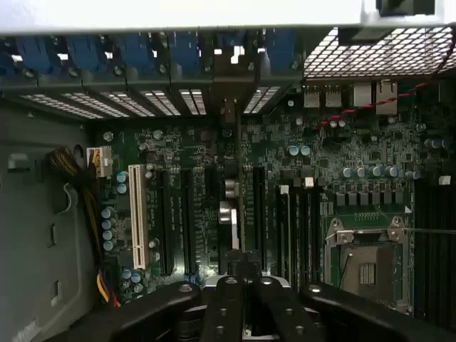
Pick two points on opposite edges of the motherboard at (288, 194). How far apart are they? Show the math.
Physical span: about 27.6 cm
Endpoints: (100, 188), (414, 199)
Apparent span = sqrt((414 - 100)^2 + (199 - 188)^2) = 314 px
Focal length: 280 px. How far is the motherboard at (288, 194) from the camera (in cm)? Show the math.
Depth = focal length * physical span / apparent span = 280 * 27.6 / 314 = 24.6 cm
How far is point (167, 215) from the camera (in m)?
0.240
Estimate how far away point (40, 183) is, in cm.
17.2
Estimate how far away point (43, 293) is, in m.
0.172
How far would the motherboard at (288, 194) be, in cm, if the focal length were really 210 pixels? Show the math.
Depth = focal length * physical span / apparent span = 210 * 27.6 / 314 = 18.5 cm
